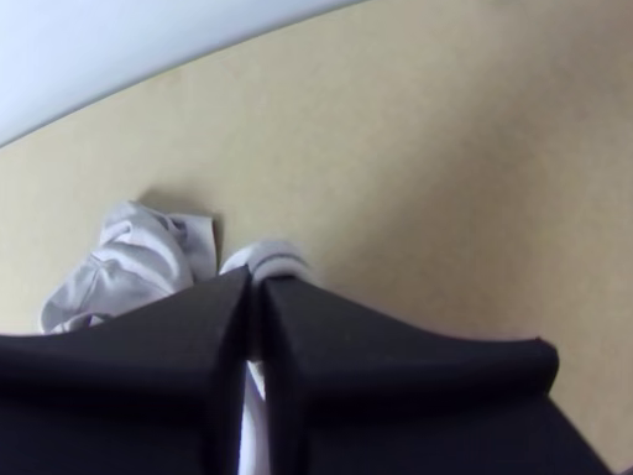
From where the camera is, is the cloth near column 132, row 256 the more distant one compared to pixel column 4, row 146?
No.

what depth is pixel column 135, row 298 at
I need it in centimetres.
It's about 27.5 centimetres away.

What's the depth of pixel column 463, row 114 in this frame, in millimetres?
About 269 millimetres.

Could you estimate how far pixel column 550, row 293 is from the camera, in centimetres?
About 22.8 centimetres.

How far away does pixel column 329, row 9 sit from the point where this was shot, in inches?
I'd estimate 13.8 inches.

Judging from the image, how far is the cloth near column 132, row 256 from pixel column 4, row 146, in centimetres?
I'd say 35.0 centimetres.

